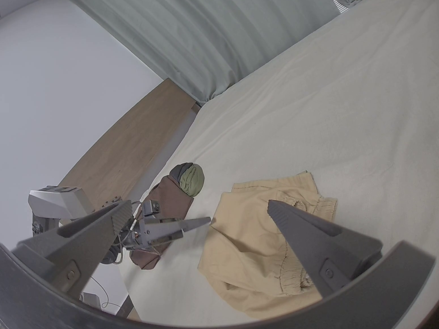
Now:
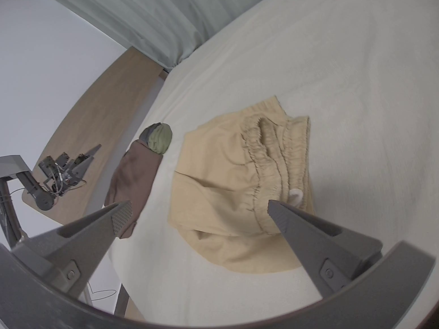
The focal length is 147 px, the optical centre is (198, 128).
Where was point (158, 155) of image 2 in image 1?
[188, 197]
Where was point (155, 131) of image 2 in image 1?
[188, 172]
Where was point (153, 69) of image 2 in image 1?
[186, 102]
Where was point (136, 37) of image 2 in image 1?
[173, 70]
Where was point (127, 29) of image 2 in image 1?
[165, 62]
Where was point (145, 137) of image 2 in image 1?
[177, 175]
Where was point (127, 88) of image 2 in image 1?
[160, 119]
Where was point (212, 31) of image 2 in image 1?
[246, 70]
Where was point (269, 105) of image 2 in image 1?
[304, 181]
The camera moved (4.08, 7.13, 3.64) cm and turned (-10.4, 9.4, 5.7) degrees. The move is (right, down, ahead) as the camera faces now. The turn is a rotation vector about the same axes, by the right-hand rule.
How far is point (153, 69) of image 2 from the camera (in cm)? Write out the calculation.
Same point in image 1: (186, 102)
Lens distortion: small
Without the rotation = (186, 102) rotated by (10.4, -9.4, -5.7) degrees = (156, 75)
Parallax in y = 75 − 69 = 6 px, too small to triangulate
Depth ≈ 131.5 cm
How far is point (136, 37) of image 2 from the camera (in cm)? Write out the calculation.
Same point in image 1: (173, 70)
Lens distortion: too large to triangulate
Depth ≈ 117.3 cm
